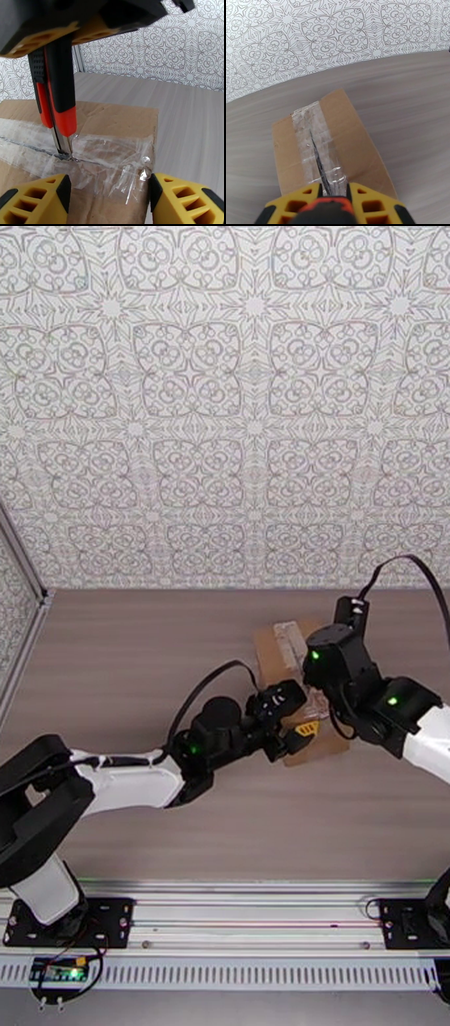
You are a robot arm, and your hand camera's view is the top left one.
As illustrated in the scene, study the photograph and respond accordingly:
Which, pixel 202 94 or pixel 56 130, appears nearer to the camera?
pixel 56 130

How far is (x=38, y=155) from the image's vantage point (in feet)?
0.372

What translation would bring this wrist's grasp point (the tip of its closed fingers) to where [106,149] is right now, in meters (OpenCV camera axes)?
(-0.003, -0.018, 0.021)

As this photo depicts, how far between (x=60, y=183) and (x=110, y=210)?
0.036 metres

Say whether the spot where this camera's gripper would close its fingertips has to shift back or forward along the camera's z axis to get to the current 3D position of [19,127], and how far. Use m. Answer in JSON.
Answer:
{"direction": "forward", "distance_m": 0.045}

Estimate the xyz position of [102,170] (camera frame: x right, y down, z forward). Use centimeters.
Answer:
(-0.6, 4.0, 10.0)

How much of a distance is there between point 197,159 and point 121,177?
0.807 feet

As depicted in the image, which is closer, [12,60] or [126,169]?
[126,169]

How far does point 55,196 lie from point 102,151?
0.053 m

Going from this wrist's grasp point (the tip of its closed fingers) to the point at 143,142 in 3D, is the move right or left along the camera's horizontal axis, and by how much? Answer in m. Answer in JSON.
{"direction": "right", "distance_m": 0.025}

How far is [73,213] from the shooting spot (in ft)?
0.269

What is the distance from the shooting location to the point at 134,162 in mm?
101

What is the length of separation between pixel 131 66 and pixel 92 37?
0.583 metres

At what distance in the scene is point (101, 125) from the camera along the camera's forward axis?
131 mm

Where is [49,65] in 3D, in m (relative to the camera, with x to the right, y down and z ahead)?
(-0.030, -0.022, 0.069)

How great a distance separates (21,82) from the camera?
19.37 inches

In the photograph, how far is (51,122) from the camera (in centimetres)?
9.6

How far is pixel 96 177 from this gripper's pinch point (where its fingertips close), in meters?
0.010

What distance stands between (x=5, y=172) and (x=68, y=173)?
0.064m

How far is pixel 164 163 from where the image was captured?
0.917 ft

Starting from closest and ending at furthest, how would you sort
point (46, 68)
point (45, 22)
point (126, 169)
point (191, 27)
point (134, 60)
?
point (45, 22) < point (46, 68) < point (126, 169) < point (191, 27) < point (134, 60)

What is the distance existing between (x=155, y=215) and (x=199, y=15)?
56.7 centimetres

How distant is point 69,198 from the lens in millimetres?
89

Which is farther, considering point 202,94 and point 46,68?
point 202,94

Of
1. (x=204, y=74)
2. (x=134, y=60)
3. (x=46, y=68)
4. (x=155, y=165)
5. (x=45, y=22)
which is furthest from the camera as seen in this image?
(x=134, y=60)

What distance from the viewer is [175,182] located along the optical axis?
7.4cm

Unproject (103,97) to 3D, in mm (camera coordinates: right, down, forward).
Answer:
(-27, -46, 496)
